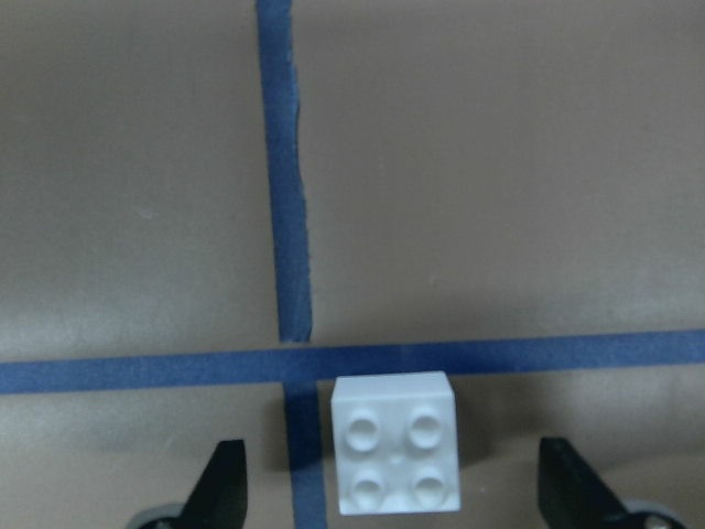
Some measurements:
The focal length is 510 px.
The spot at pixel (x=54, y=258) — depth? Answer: 15.8 centimetres
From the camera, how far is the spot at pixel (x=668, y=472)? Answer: 15.3 centimetres
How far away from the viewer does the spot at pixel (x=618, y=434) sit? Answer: 15.3 centimetres
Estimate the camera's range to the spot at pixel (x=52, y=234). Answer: 15.8 centimetres
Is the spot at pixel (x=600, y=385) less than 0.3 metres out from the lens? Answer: yes
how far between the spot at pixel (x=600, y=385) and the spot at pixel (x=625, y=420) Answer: 1.3 centimetres
